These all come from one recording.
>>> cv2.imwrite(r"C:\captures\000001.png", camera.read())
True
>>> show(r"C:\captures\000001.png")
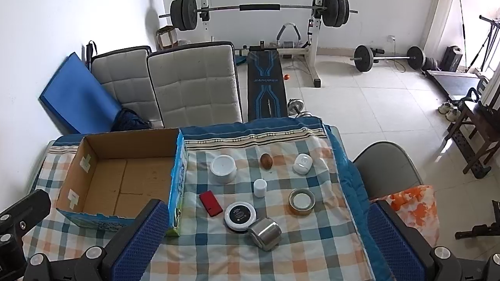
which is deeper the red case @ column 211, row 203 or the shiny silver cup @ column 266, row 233 The red case
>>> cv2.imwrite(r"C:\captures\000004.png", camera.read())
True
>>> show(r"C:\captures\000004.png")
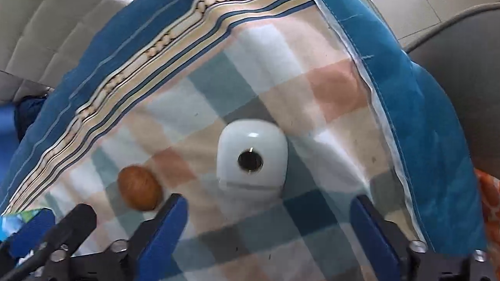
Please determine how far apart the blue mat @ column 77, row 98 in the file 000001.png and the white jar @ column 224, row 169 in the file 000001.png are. ~845mm
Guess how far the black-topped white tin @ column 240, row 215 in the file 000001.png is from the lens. ~534mm
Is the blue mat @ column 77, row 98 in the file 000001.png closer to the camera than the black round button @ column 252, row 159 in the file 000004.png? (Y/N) N
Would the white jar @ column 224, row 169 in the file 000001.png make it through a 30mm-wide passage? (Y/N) N
